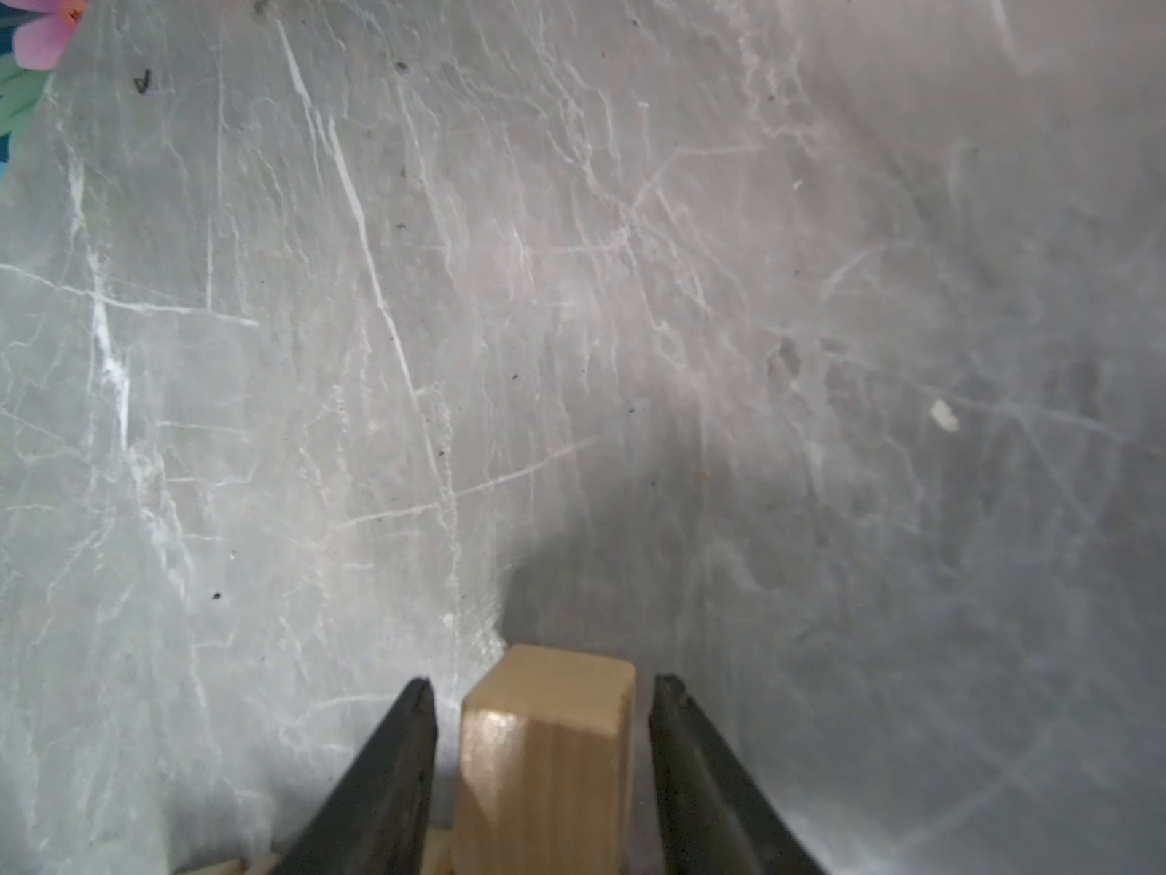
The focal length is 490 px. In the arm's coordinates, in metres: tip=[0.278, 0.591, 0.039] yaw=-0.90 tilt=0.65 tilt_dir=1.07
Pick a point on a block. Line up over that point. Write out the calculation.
Block: at (544, 758)
Going straight down, the gripper lands at: (531, 706)
Offset right in the picture ≈ 0.004 m
Offset up in the picture ≈ -0.005 m
Picture right, in the arm's axes = (cos(yaw), sin(yaw)) = (cos(-0.90), sin(-0.90)) = (0.622, -0.783)
Picture up, in the arm's axes = (-sin(yaw), cos(yaw)) = (0.783, 0.622)
Move = offset right × picture right + offset up × picture up = 0.004 × (0.622, -0.783) + (-0.005) × (0.783, 0.622) = (-0.001, -0.006) m
New position = tip + move = (0.278, 0.591) + (-0.001, -0.006) = (0.277, 0.585) m
Distance to move = √((-0.001)² + (-0.006)²) = 0.006 m
Lined up already (within 0.02 m)? 0.006 < 0.02, so yes
